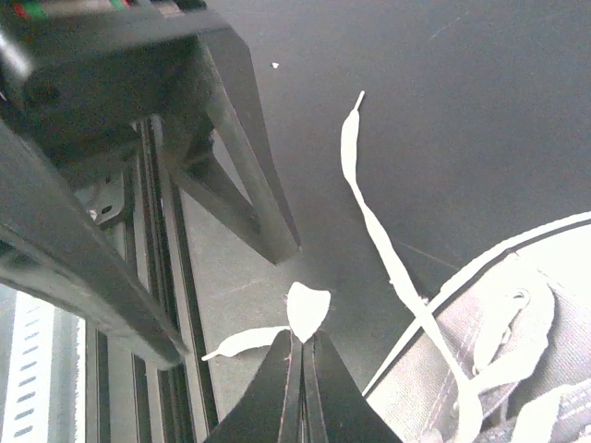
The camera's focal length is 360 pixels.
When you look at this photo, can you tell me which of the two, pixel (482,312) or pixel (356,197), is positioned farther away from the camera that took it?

That's pixel (356,197).

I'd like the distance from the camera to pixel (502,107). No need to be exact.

Somewhere near 23 cm.

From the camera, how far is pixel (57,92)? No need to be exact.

Approximately 9 cm.

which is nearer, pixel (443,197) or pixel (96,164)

Pixel (96,164) is the nearer one.

